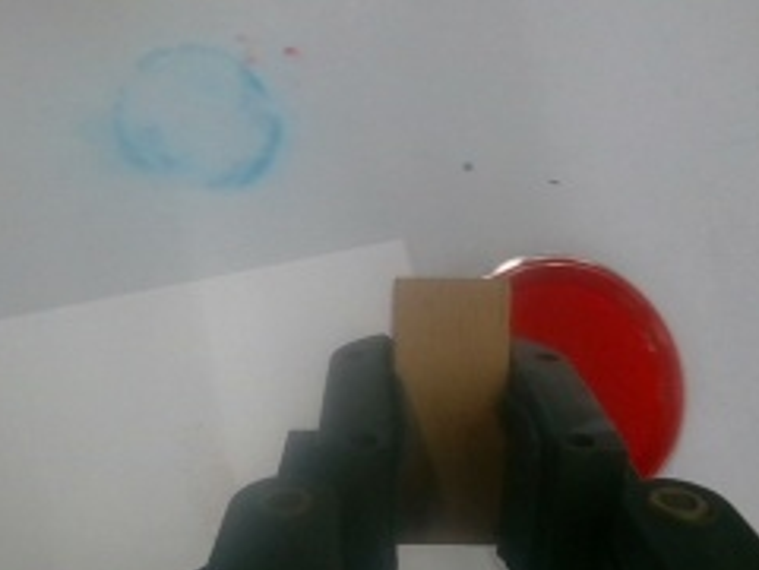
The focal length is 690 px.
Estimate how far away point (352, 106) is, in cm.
21.4
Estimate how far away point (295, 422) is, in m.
0.199
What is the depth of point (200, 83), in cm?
20.7
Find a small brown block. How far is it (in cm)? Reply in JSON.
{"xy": [450, 378], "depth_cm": 9.1}
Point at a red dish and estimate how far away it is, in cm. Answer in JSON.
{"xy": [611, 368], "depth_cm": 20.5}
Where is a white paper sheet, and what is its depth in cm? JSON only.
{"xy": [115, 410], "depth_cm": 19.1}
